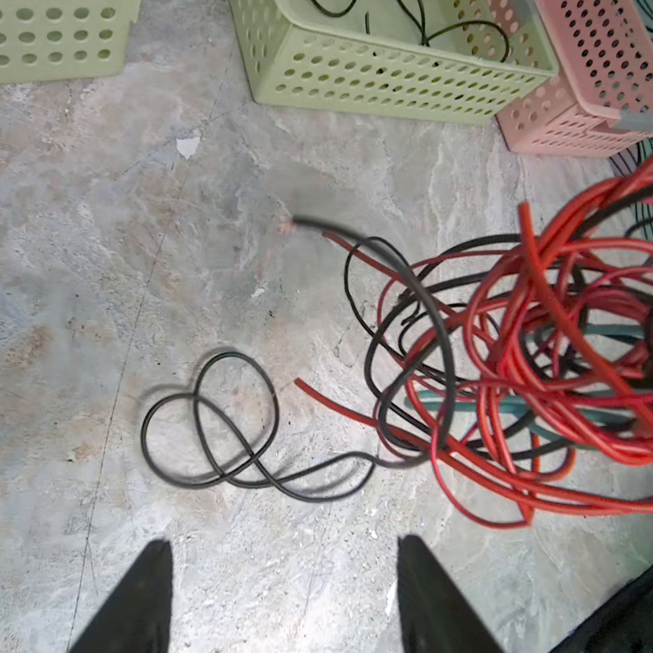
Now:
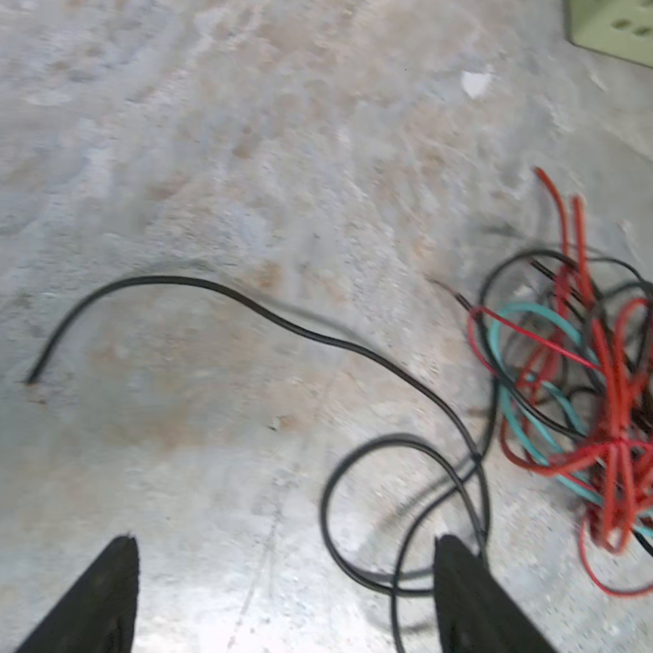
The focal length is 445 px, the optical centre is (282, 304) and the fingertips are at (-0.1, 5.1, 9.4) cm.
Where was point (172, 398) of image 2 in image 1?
out of view
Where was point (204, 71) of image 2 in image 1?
out of view
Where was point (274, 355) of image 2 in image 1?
[57, 401]
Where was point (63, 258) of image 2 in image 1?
out of view
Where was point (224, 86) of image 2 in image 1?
out of view
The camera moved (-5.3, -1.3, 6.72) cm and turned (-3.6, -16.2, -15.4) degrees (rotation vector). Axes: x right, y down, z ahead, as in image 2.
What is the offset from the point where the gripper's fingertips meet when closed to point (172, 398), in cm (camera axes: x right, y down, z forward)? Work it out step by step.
In image 1: out of view, so can't triangulate
Depth ≈ 19.0 cm
Right of the camera ≈ -4.7 cm
Down from the camera ≈ 3.7 cm
Offset = (right, down, depth) − fingertips = (-4.7, 3.7, 19.0) − (-0.1, 5.1, 9.4) = (-4.6, -1.4, 9.6) cm
Between the fingers? no
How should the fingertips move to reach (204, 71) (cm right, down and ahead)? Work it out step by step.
In image 1: out of view, so can't triangulate
Depth ≈ 21.6 cm
Right of the camera ≈ -3.8 cm
Down from the camera ≈ -10.6 cm
Offset = (right, down, depth) − fingertips = (-3.8, -10.6, 21.6) − (-0.1, 5.1, 9.4) = (-3.7, -15.7, 12.2) cm
Between the fingers? no
